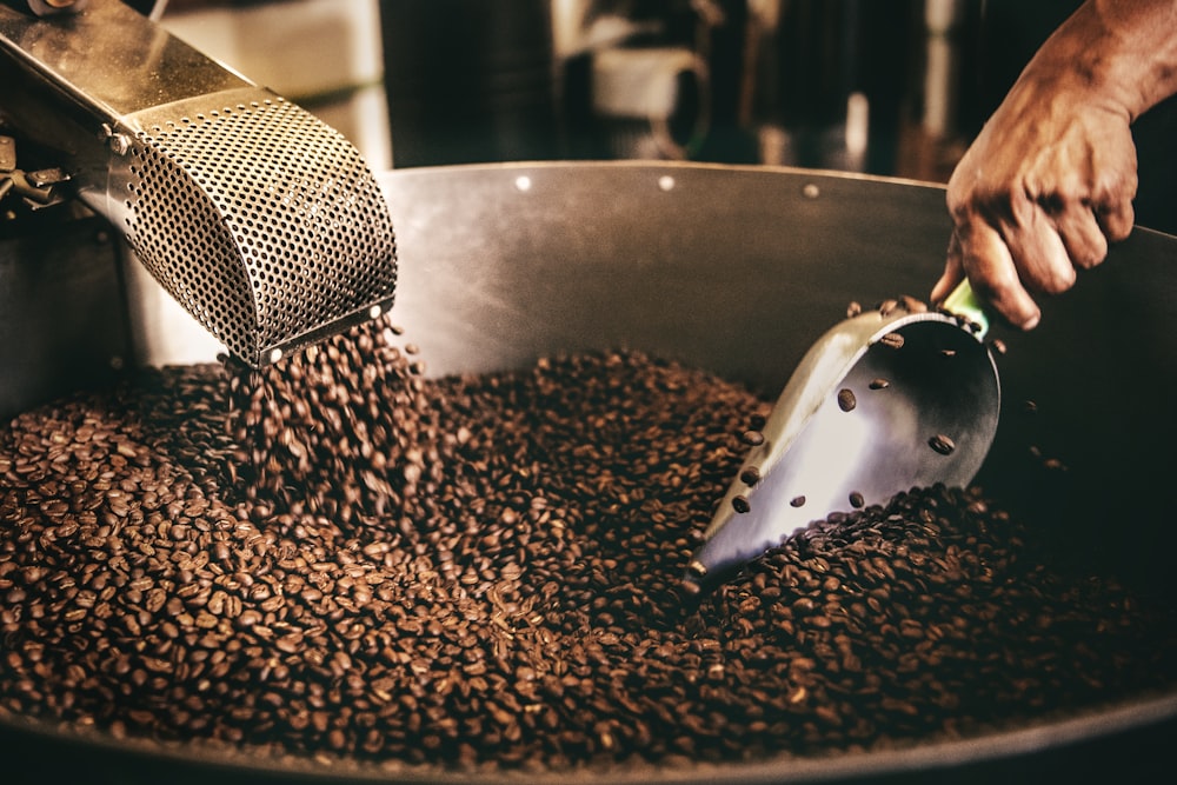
I need the actual distance from the perforated metal chute at pixel 258,224 to the metal scoop at pixel 860,427, not the on-screen one. 13.5 inches
Is the perforated metal chute at pixel 258,224 more than 10 inches wide, edge to edge? No
